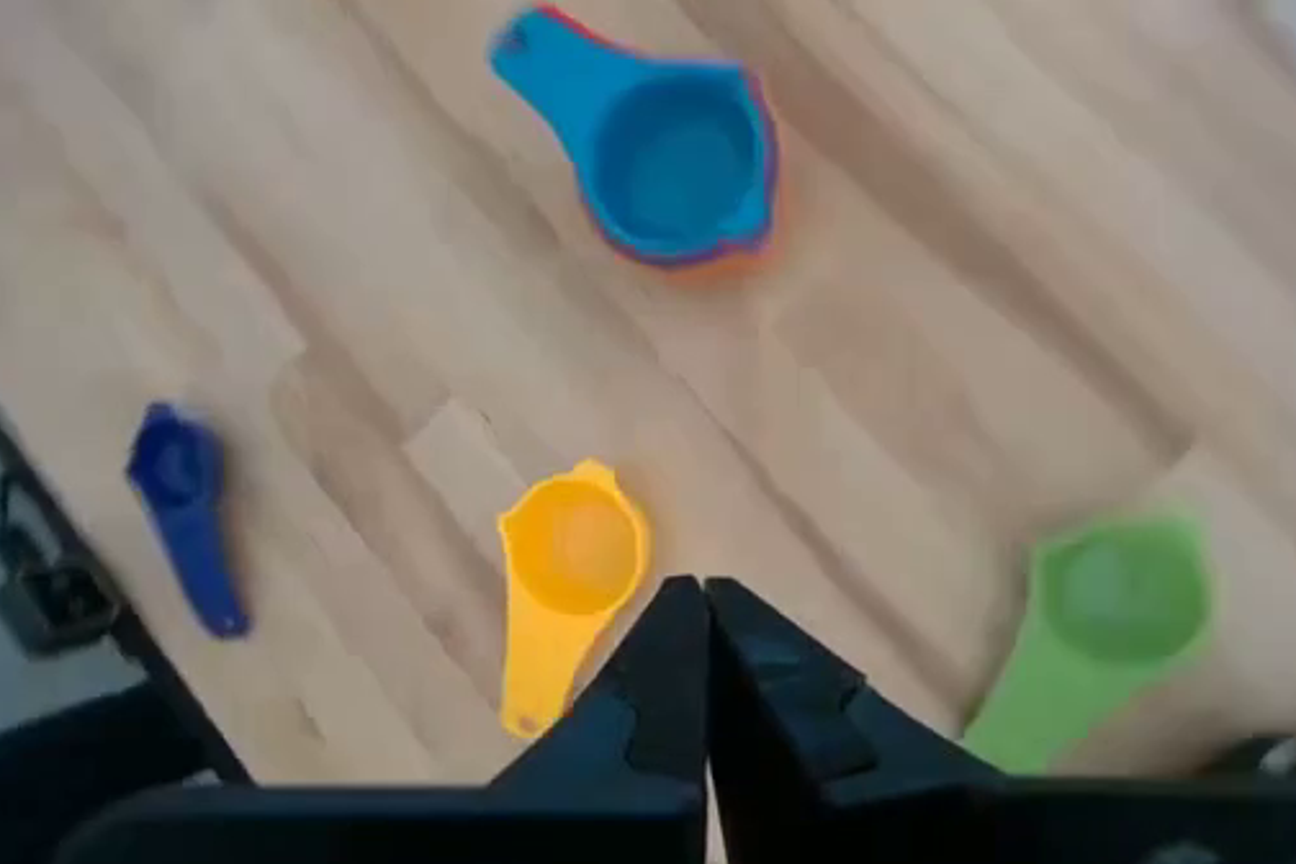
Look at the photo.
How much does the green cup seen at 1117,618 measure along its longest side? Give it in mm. 103 mm
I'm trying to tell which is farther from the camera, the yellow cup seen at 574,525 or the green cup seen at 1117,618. the yellow cup
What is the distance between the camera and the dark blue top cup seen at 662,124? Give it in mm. 331 mm
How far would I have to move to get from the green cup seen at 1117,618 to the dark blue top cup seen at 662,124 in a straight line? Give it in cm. 26.1 cm
